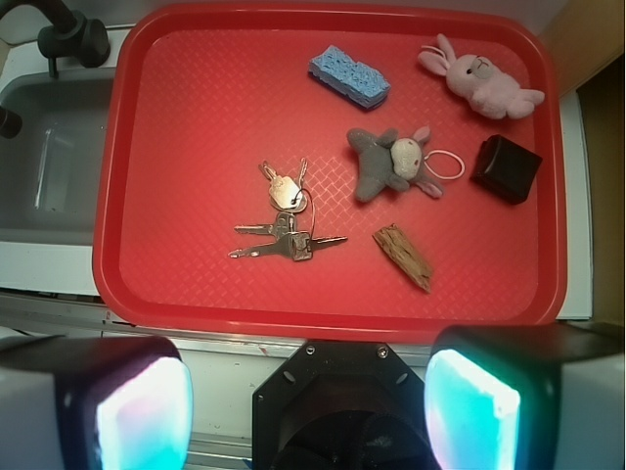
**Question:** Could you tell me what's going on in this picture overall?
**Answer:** A red tray sits beside a grey sink with a dark tap, seen from above. A handful of small things are spread out on it, including soft toys, keys, a sponge, a dark block and a piece of wood. Parts of the gripper show along the bottom edge.

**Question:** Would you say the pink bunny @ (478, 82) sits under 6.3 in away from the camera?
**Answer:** no

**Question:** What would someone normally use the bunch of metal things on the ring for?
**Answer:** Keys like those are normally used to open and close locks.

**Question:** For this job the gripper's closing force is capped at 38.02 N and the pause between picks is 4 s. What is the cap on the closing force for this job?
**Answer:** 38.02 N

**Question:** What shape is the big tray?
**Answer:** It is a rectangle with rounded corners.

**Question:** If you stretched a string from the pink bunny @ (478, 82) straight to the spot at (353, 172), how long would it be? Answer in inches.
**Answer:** 5.1

